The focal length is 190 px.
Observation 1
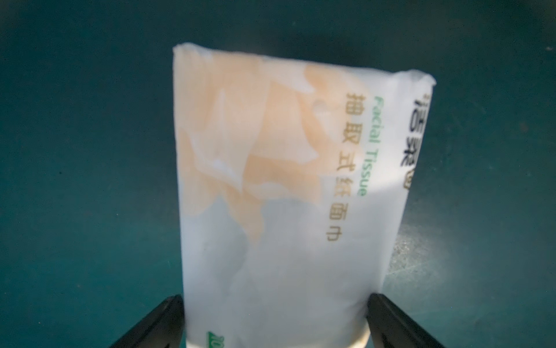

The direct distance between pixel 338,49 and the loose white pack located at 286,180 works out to 7.7 cm.
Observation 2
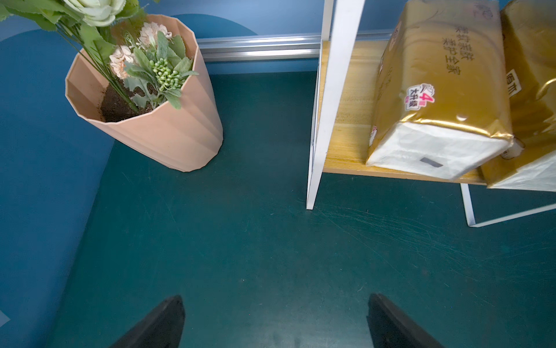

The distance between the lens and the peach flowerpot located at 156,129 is 26.3 cm.
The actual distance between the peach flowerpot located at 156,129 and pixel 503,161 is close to 37.4 cm.
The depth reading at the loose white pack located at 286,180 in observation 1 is 7.0 cm.
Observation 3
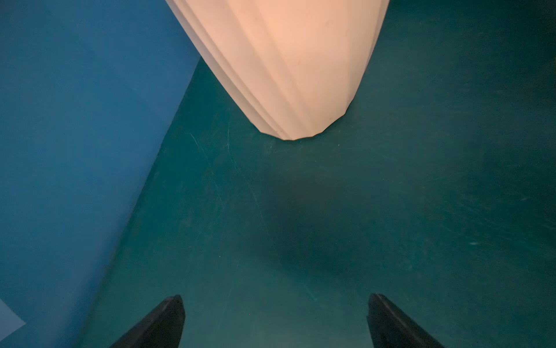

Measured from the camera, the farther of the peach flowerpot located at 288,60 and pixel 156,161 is pixel 156,161.
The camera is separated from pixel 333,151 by 22.2 cm.
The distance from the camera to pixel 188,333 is 19.5 cm.
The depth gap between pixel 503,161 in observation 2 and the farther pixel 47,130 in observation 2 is 17.0 cm.
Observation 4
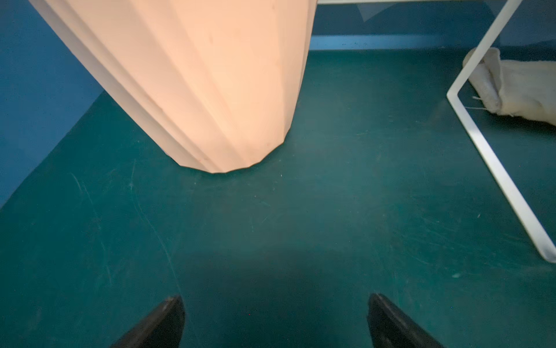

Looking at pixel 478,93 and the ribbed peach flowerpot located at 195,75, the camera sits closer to the ribbed peach flowerpot located at 195,75.
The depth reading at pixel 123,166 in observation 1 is 13.7 cm.
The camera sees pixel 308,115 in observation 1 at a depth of 6.3 cm.
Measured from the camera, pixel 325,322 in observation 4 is 12.2 cm away.
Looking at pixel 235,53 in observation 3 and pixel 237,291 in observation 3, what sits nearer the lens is pixel 235,53 in observation 3.
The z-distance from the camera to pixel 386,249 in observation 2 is 33.4 cm.
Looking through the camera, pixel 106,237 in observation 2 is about 38.3 cm away.
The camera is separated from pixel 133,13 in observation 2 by 21.3 cm.
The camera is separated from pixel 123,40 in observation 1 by 11.6 cm.
